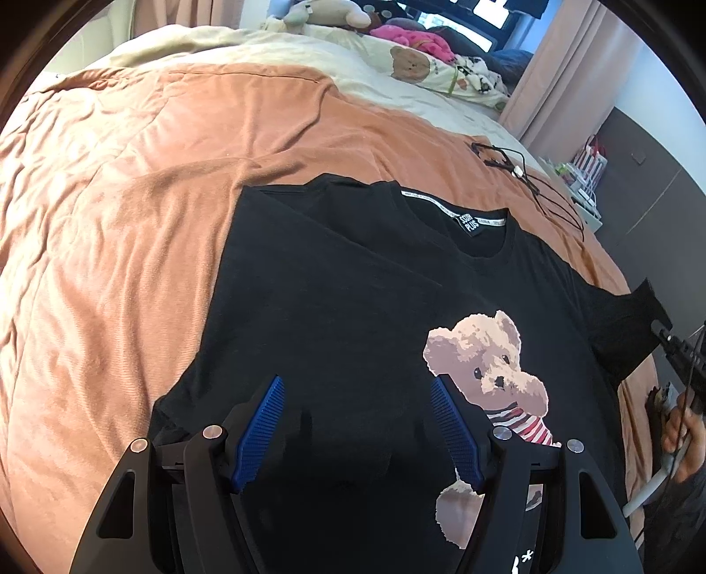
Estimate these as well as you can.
range to the orange blanket @ [133, 221] ... 7.4 inches
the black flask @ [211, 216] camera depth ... not visible
